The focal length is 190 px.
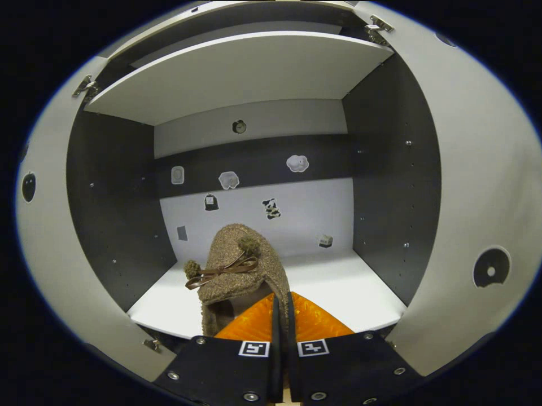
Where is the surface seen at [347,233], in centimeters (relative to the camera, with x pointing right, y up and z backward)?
(21.1, -9.6, -45.9)

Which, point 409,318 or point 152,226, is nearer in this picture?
point 409,318

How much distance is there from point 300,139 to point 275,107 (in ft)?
0.382

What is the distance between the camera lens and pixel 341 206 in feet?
1.458

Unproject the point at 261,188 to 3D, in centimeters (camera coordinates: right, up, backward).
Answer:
(-2.3, 4.2, -44.3)

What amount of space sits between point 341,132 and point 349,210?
235 millimetres

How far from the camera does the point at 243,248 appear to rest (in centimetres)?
16.2

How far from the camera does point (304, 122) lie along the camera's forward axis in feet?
1.323

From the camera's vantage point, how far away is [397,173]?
9.09 inches

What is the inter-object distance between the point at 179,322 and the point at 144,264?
0.655ft

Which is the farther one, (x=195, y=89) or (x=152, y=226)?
(x=152, y=226)

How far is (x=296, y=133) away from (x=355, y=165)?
0.557 feet

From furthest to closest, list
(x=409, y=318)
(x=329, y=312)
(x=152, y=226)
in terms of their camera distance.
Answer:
(x=152, y=226) → (x=329, y=312) → (x=409, y=318)

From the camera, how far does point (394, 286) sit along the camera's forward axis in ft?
0.779

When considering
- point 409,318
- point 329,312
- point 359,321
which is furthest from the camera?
point 329,312

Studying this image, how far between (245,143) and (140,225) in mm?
352

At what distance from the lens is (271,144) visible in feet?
1.374

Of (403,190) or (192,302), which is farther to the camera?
(192,302)

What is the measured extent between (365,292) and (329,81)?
19.38 inches

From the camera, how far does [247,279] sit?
132 millimetres

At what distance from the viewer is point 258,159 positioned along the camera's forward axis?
428 millimetres

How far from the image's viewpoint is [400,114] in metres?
0.181

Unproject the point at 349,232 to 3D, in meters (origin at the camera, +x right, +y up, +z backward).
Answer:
(0.216, -0.093, -0.459)
